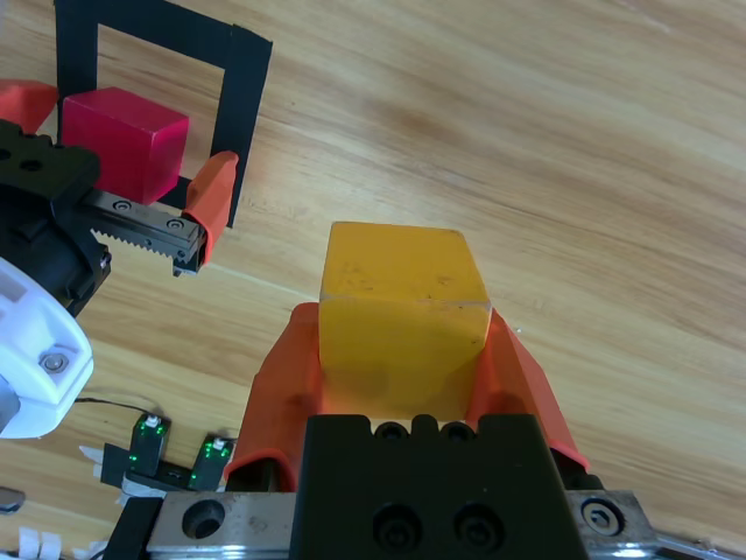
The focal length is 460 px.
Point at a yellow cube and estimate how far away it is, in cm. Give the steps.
Pixel: (405, 308)
Edge pixels: (319, 316), (487, 328)
Size in the image = sqrt((487 - 319)^2 + (328 - 316)^2) = 168 px
True size: about 4.3 cm
Depth = focal length * true size / size in the image = 460 * 4.3 / 168 = 11.8 cm
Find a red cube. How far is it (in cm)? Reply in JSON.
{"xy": [135, 134], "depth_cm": 20.4}
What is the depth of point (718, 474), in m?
0.345
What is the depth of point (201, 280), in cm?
28.6
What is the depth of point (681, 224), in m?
0.247
